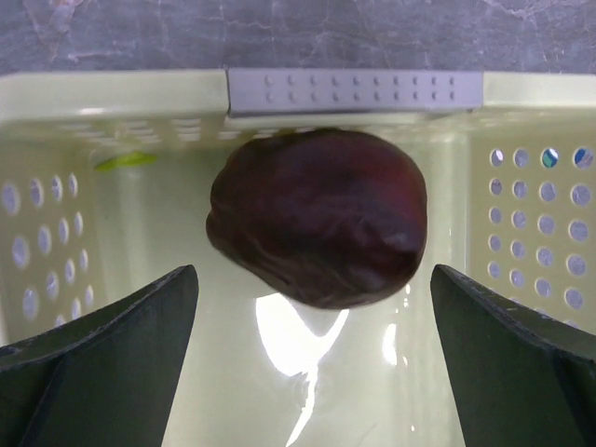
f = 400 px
Along the approach vector, what's the offset from the TCP to the basket near (86, 86) (millimetres)? Number only.
7
Which way is the basket near (86, 86) from the fingertips, left or right, and how far (millimetres)? Number only. Count left as positive.
+54
